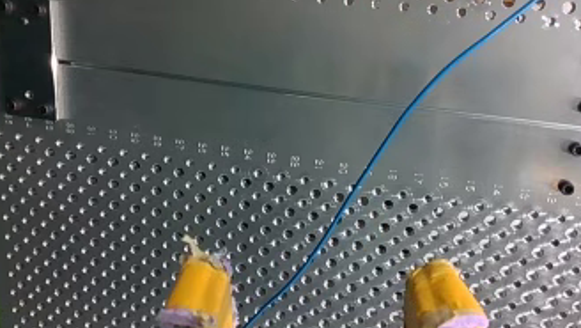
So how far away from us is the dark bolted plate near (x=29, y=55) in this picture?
~45.9 cm
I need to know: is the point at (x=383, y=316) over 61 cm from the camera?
no
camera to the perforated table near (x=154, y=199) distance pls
~47.3 cm
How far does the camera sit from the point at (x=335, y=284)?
~45.5 cm
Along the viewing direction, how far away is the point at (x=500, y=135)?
~39.3 cm
